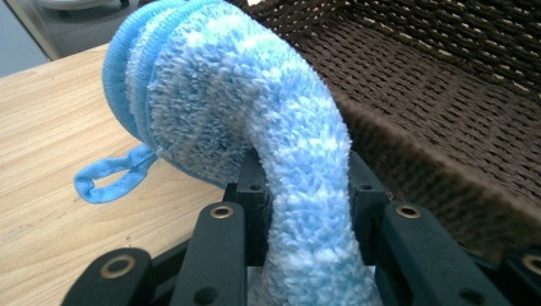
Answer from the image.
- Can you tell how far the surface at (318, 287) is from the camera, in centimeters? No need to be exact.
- roughly 7 centimeters
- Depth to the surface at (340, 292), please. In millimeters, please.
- roughly 68 millimeters
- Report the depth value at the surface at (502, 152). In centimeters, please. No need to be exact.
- roughly 23 centimeters
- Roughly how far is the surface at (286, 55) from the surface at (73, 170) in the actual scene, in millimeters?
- roughly 229 millimeters
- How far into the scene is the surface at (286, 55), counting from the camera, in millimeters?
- roughly 83 millimeters
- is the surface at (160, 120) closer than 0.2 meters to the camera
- yep
